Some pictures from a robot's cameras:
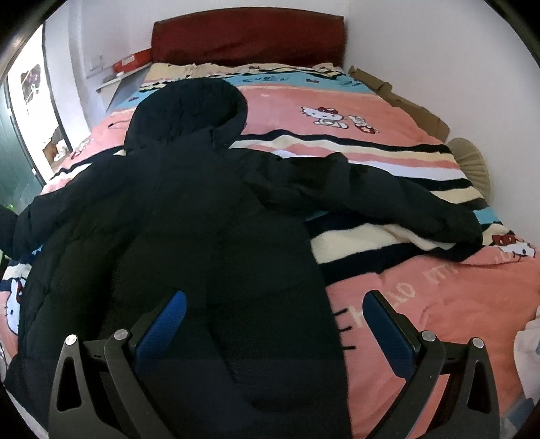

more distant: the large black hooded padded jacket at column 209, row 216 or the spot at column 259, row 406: large black hooded padded jacket at column 209, row 216
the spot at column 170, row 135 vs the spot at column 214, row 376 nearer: spot at column 214, row 376
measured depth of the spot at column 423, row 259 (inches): 10.8
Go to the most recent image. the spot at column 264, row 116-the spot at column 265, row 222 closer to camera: spot at column 265, row 222
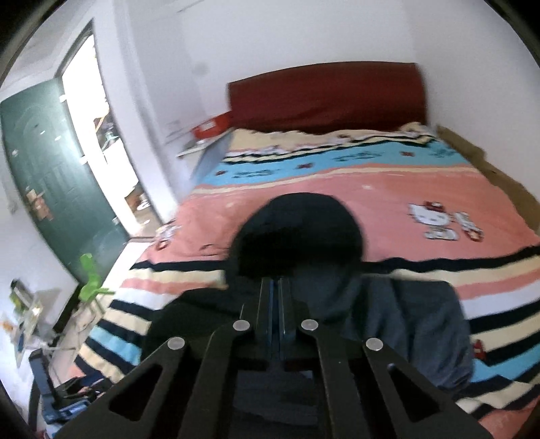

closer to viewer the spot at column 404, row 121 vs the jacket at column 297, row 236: jacket at column 297, row 236
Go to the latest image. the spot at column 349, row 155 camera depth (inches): 38.9
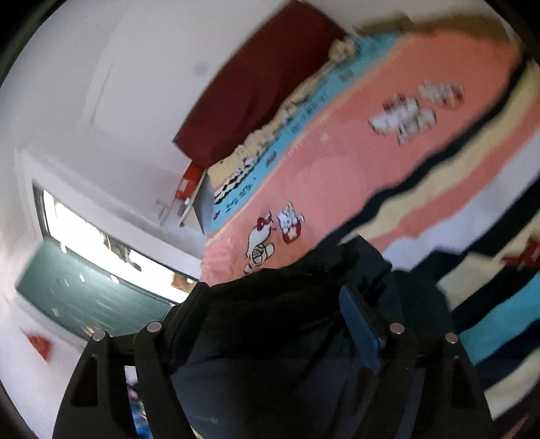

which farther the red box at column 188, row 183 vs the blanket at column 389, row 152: red box
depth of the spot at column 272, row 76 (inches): 43.6
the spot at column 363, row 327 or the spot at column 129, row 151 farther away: spot at column 129, row 151
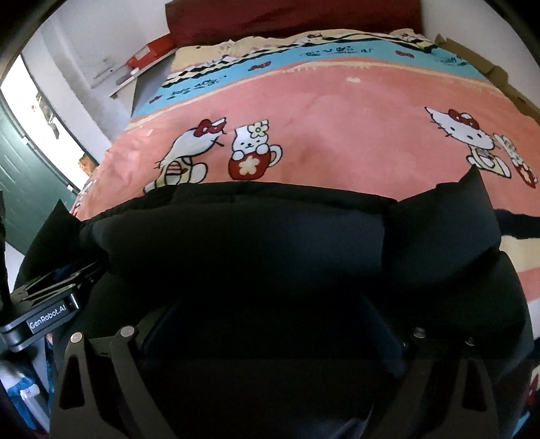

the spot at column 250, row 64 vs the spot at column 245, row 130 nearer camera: spot at column 245, row 130
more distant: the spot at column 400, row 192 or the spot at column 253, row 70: spot at column 253, row 70
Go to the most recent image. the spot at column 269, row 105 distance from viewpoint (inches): 14.5
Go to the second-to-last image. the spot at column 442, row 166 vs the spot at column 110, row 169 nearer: spot at column 442, row 166
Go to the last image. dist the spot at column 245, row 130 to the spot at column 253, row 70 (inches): 16.7
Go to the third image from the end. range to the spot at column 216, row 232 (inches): 27.3
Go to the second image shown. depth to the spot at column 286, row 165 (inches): 42.5
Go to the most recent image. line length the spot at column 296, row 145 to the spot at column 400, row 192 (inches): 6.4
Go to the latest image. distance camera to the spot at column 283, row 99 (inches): 14.7
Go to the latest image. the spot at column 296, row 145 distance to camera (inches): 11.5
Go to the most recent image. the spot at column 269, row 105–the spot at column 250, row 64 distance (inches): 17.5
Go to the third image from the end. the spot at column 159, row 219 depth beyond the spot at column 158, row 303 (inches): 40.4
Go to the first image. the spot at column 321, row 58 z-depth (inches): 46.2
